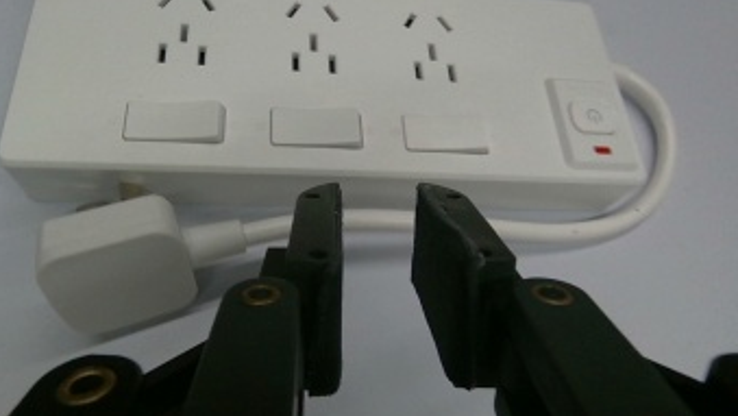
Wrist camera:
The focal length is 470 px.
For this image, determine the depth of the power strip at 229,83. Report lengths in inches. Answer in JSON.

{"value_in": 6.1}

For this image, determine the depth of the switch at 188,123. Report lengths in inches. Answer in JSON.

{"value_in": 5.7}

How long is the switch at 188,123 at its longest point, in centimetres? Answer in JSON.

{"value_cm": 2.9}

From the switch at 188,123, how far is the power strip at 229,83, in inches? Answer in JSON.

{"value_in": 0.8}

